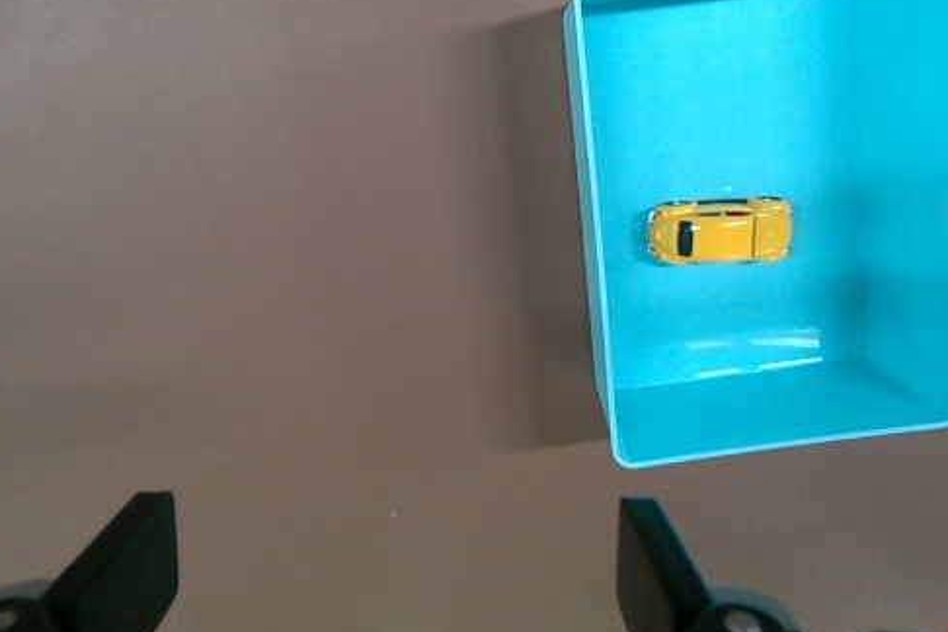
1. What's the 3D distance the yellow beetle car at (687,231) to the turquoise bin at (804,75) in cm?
14.3
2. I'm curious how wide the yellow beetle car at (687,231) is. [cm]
4.6
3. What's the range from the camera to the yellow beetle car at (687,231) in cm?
53.6
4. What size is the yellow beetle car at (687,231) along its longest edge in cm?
10.1
